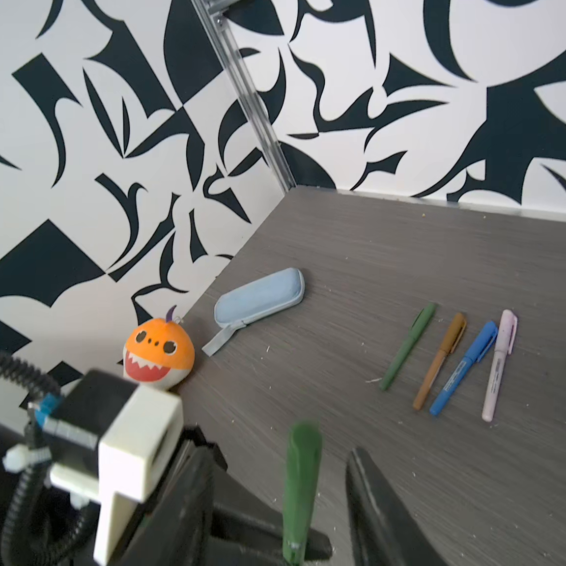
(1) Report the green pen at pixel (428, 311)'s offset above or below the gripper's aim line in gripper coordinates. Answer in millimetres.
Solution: 171 millimetres down
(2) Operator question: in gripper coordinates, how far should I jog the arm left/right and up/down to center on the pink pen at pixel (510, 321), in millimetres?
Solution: 284 millimetres to the right, then 149 millimetres down
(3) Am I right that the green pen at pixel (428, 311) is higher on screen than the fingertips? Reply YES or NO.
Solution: YES
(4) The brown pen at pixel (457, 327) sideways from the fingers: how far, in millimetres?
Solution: 229 millimetres to the right
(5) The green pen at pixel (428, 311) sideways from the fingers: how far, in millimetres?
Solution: 204 millimetres to the right
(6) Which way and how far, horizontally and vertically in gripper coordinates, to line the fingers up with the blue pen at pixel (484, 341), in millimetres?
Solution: 250 millimetres to the right, then 170 millimetres down
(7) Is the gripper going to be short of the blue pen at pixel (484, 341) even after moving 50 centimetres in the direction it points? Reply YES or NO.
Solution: NO
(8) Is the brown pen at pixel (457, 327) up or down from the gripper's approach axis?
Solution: down
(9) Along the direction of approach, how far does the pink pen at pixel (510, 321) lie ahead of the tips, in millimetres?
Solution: 290 millimetres
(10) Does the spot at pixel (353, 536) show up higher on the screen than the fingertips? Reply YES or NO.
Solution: NO
